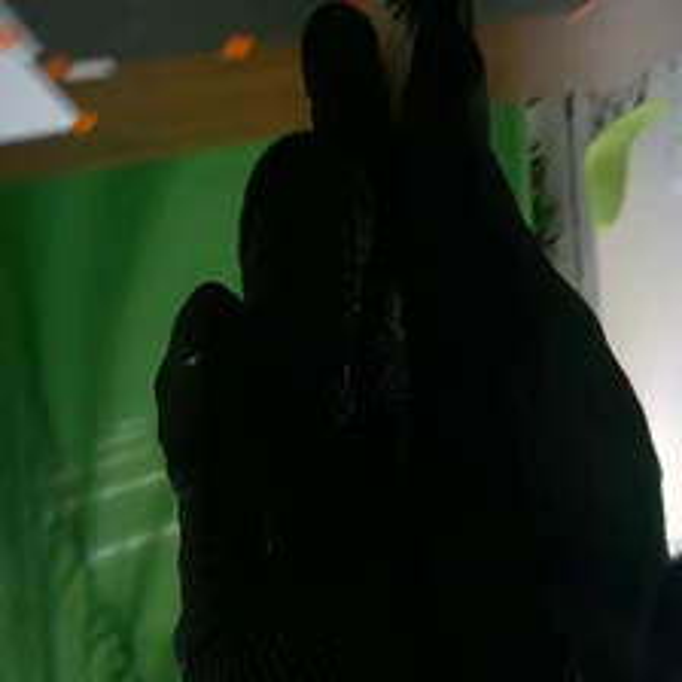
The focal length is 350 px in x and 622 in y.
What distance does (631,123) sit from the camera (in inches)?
88.43

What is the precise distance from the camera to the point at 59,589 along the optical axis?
1099 millimetres

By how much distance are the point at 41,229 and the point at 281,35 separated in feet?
4.08

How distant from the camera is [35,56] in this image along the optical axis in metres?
0.21

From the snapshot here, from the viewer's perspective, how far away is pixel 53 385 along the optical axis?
109.6cm

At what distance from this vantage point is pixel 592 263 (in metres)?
2.48

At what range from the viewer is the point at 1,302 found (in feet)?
3.45

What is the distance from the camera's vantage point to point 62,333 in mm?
1100

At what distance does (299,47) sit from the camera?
0.852 feet

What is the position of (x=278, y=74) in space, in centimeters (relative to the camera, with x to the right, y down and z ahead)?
(-5.4, -12.3, 28.3)

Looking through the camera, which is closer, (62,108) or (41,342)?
(62,108)

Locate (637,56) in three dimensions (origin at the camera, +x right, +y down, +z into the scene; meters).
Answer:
(0.350, -0.189, 0.407)

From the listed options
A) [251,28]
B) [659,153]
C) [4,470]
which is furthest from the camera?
[659,153]

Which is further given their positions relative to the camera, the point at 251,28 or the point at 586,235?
the point at 586,235

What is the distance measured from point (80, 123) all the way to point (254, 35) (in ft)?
0.51

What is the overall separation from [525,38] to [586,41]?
83mm

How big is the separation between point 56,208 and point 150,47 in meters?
1.18

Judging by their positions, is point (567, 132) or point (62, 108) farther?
point (567, 132)

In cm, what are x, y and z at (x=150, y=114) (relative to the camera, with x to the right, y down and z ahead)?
(-16.2, -10.6, 28.5)

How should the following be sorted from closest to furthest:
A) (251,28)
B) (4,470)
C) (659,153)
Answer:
1. (251,28)
2. (4,470)
3. (659,153)

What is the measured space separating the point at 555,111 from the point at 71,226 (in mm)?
2825

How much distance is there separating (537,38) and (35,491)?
1451mm

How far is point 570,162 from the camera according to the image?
7.886 feet
